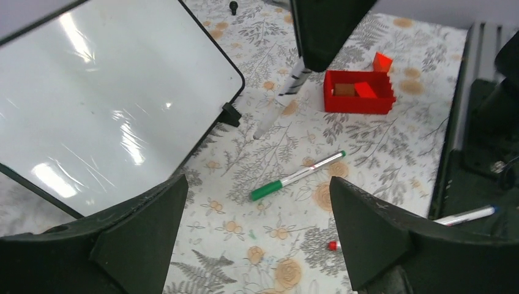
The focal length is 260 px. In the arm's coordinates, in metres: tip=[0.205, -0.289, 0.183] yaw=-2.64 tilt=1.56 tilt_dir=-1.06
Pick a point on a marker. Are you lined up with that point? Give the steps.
Marker: pixel (281, 183)
Where the gripper would land, going straight down: (269, 268)
Error right in the image ~ 0.017 m
Error up in the image ~ 0.097 m
Image right, in the arm's axes = (cos(yaw), sin(yaw)) = (cos(-2.64), sin(-2.64)) = (-0.877, -0.481)
Image up, in the arm's axes = (-sin(yaw), cos(yaw)) = (0.481, -0.877)
Move = error right * image right + error up * image up = 0.017 * (-0.877, -0.481) + 0.097 * (0.481, -0.877) = (0.032, -0.093) m
New position = tip + move = (0.205, -0.289) + (0.032, -0.093) = (0.237, -0.382) m
Distance to move = sqrt(0.032**2 + (-0.093)**2) = 0.098 m
Lined up (within 0.02 m)? 0.098 >= 0.02, so no
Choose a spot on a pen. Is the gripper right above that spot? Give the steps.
Pen: pixel (300, 73)
Where the gripper would land, going straight down: (269, 268)
Error right in the image ~ 0.025 m
Error up in the image ~ 0.044 m
Image right, in the arm's axes = (cos(yaw), sin(yaw)) = (cos(-2.64), sin(-2.64)) = (-0.877, -0.481)
Image up, in the arm's axes = (-sin(yaw), cos(yaw)) = (0.481, -0.877)
Move = error right * image right + error up * image up = 0.025 * (-0.877, -0.481) + 0.044 * (0.481, -0.877) = (-0.001, -0.051) m
New position = tip + move = (0.205, -0.289) + (-0.001, -0.051) = (0.204, -0.340) m
Distance to move = sqrt((-0.001)**2 + (-0.051)**2) = 0.051 m
Lined up (within 0.02 m)? 0.051 >= 0.02, so no
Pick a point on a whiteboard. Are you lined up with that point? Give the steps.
Whiteboard: pixel (121, 79)
Where the gripper would land, going straight down: (269, 268)
Error right in the image ~ -0.166 m
Error up in the image ~ 0.175 m
Image right, in the arm's axes = (cos(yaw), sin(yaw)) = (cos(-2.64), sin(-2.64)) = (-0.877, -0.481)
Image up, in the arm's axes = (-sin(yaw), cos(yaw)) = (0.481, -0.877)
Move = error right * image right + error up * image up = -0.166 * (-0.877, -0.481) + 0.175 * (0.481, -0.877) = (0.230, -0.074) m
New position = tip + move = (0.205, -0.289) + (0.230, -0.074) = (0.435, -0.363) m
Distance to move = sqrt(0.230**2 + (-0.074)**2) = 0.242 m
Lined up (within 0.02 m)? 0.242 >= 0.02, so no
